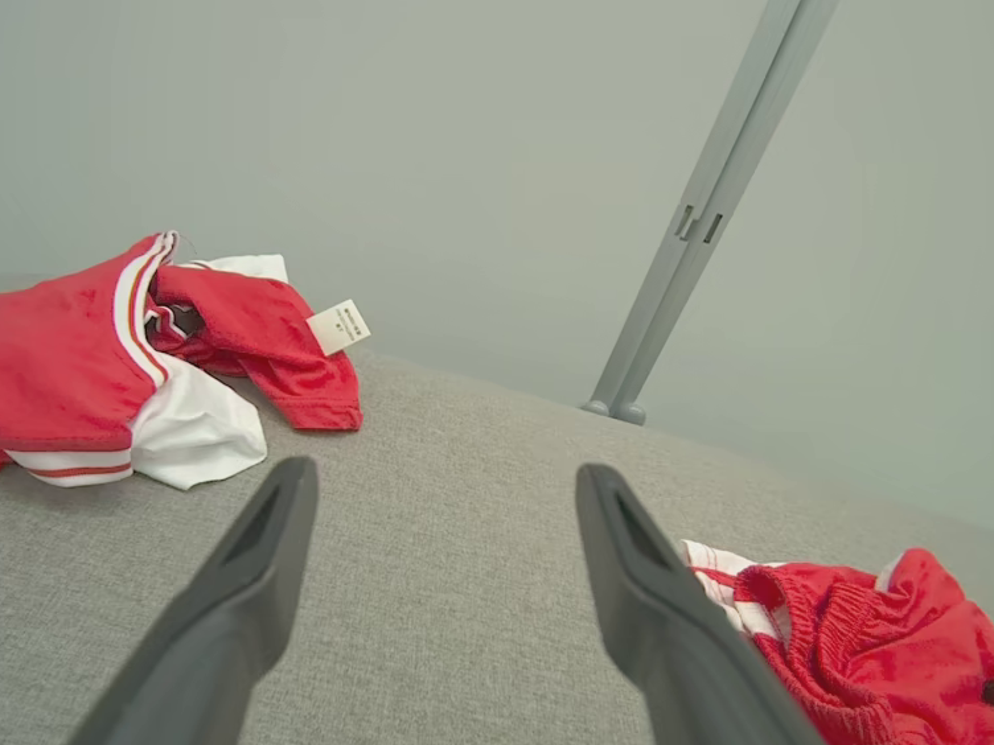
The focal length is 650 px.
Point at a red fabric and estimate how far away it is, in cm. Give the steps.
Pixel: (253, 341)
Opposite edges: (156, 276), (357, 395)
Size in the image = sqrt((357 - 156)^2 + (395 - 276)^2) = 234 px
True size ≈ 13.3 cm
Distance from the camera = focal length * true size / size in the image = 650 * 13.3 / 234 = 36.9 cm
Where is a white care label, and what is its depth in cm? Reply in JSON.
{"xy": [336, 325], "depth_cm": 38.2}
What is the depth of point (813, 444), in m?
0.869
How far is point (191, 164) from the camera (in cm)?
69.0
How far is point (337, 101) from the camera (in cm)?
65.3
